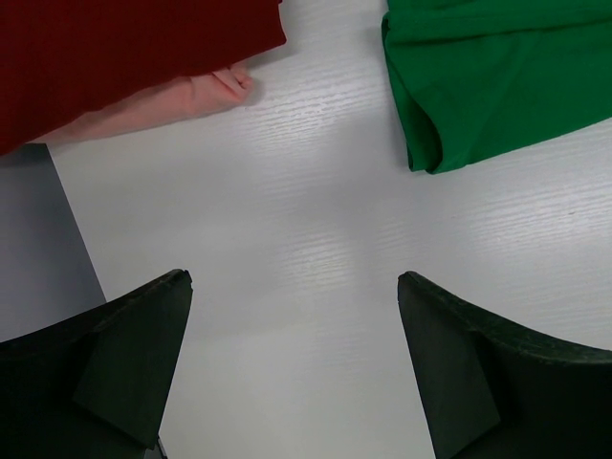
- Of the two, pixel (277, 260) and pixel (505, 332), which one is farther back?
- Pixel (277, 260).
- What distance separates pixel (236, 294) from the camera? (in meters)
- 0.30 m.
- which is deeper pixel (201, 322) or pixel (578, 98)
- Pixel (201, 322).
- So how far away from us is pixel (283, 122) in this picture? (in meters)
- 0.26 m.
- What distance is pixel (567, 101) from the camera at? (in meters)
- 0.22 m.
